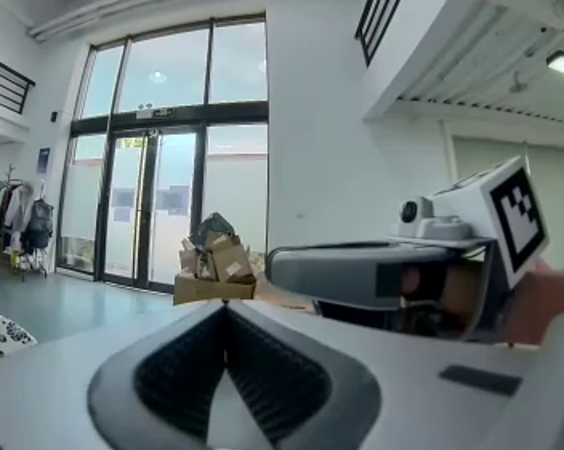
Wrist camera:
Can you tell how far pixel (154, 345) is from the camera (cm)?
Somewhere near 6.9 centimetres.
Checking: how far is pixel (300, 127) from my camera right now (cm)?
The camera is 288.5 centimetres from pixel (300, 127).
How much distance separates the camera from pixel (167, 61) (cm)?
303.5 centimetres, roughly.
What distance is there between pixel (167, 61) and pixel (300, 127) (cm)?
About 247.9 centimetres, straight-line.
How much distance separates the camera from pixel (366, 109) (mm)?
It's about 2741 millimetres away.
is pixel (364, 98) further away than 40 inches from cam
Yes
